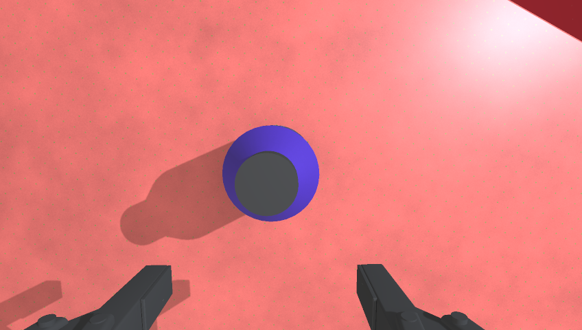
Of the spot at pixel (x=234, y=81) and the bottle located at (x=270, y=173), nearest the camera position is the bottle located at (x=270, y=173).
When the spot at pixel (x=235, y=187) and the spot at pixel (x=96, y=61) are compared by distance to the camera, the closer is the spot at pixel (x=235, y=187).
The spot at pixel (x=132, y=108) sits 26.5 centimetres from the camera.
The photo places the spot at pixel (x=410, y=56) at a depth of 26.0 centimetres.
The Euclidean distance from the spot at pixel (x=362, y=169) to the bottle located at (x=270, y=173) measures 13.1 centimetres.
